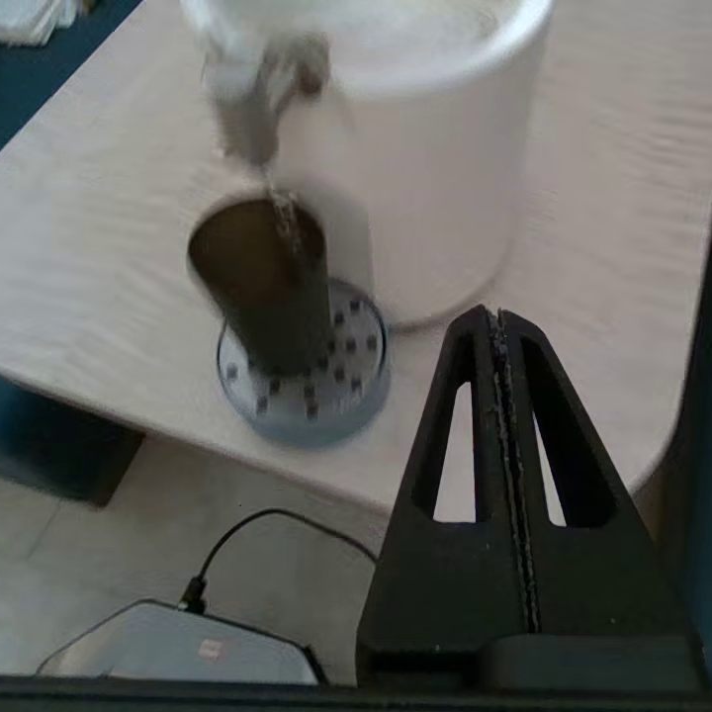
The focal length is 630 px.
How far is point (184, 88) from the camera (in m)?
0.658
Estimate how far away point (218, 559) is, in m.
1.147
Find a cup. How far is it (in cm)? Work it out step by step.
Location: (271, 282)
Edges: (229, 205), (321, 349)
Size in pixels = √((321 - 229)² + (349 - 205)²) = 171 px
Actual size ≈ 10.8 cm
Distance from the camera = focal length × actual size / size in pixels = 630 × 10.8 / 171 = 39.8 cm
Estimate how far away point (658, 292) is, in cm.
53.4
